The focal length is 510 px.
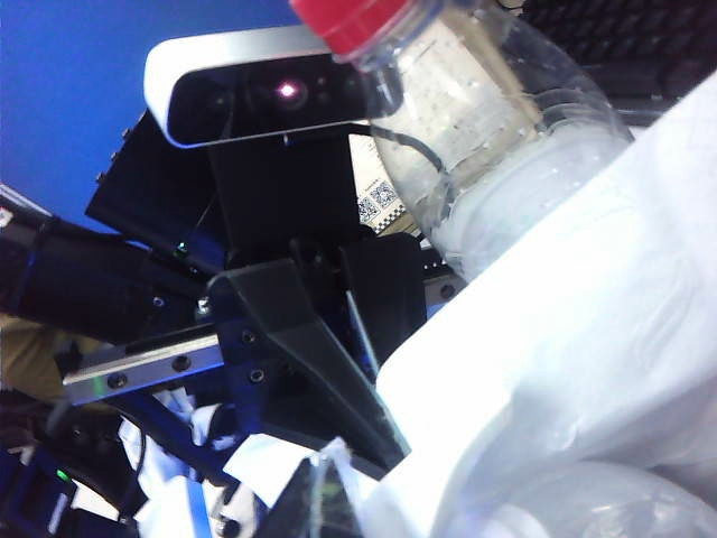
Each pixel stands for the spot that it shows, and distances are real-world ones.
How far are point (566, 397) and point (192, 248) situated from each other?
192 millimetres

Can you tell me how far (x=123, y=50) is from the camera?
53.3cm

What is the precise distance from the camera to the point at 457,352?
110 mm

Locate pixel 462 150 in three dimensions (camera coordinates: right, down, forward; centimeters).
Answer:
(2.3, -2.8, 12.3)

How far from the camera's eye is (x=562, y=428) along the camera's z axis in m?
0.103

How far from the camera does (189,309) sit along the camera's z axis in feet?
0.918

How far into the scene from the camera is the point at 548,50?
0.400 ft

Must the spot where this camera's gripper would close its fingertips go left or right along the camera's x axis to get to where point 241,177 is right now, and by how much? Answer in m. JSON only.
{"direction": "left", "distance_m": 0.032}

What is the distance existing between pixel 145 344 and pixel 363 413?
10.3 centimetres

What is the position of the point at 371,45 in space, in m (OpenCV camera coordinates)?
(0.001, -0.049, 0.113)

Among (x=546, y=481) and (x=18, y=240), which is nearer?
(x=546, y=481)

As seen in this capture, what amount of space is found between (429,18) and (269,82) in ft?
0.178

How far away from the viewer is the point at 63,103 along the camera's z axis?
535 millimetres

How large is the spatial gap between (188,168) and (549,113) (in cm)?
17.0

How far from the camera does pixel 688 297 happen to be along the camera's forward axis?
9.6 cm

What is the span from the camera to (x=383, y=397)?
0.125 meters

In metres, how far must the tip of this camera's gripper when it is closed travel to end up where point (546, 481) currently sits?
0.047

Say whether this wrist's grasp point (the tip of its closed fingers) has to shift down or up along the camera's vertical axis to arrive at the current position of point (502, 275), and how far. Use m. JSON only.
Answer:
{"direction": "up", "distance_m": 0.035}

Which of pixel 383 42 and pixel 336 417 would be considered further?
pixel 336 417

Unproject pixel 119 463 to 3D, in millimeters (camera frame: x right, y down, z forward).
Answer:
(-529, 423, 1104)

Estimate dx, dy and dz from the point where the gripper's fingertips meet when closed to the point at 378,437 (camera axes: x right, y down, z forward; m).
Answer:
(0.012, 0.004, 0.026)

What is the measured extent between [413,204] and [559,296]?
0.165 ft

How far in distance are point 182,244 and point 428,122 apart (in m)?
0.160

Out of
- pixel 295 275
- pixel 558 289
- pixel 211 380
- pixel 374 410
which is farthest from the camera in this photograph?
pixel 211 380

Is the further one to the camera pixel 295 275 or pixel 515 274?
pixel 295 275

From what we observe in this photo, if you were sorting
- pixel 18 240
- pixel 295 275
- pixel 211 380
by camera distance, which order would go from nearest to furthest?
pixel 295 275 < pixel 211 380 < pixel 18 240

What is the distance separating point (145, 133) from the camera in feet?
0.738
